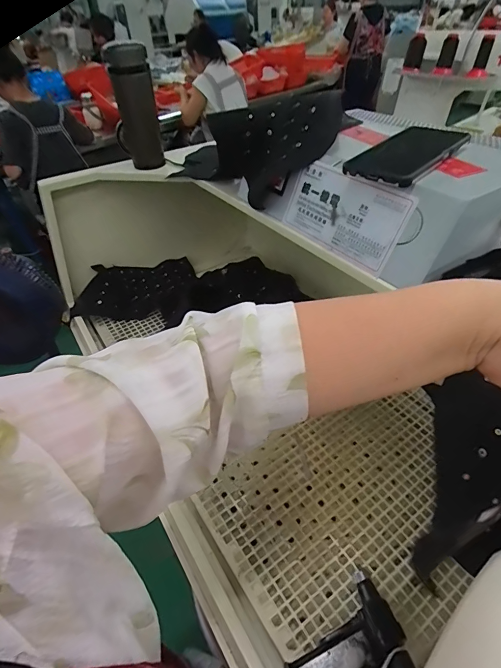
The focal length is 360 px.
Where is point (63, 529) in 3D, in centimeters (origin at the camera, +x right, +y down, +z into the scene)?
(-9.0, 9.4, 17.3)

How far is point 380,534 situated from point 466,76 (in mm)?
1204

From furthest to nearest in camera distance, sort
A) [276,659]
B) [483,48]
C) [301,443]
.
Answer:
[483,48] → [301,443] → [276,659]

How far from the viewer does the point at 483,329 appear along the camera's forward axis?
0.196 metres

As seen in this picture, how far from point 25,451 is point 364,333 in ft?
0.625

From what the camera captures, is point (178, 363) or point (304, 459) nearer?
point (178, 363)

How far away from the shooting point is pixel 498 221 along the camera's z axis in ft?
1.283

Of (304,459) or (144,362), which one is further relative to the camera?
(304,459)

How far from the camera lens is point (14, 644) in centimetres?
16.2

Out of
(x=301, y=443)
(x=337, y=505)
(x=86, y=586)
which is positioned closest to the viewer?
(x=86, y=586)

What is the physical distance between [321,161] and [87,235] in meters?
0.576

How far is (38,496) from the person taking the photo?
0.159 meters

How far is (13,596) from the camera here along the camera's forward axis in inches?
6.29

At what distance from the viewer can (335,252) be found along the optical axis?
0.446 meters

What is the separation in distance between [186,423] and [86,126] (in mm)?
2000

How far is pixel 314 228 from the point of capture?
467mm

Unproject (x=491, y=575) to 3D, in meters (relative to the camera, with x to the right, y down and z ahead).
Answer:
(0.138, 0.138, 0.205)

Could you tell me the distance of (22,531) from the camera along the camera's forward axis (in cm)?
16.4

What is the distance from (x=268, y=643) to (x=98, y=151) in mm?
1948

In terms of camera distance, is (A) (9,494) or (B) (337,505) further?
(B) (337,505)

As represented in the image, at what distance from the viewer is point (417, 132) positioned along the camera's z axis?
43.3 cm

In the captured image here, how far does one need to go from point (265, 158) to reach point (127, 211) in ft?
1.253

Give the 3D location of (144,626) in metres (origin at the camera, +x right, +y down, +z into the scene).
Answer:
(-0.072, 0.198, 0.244)
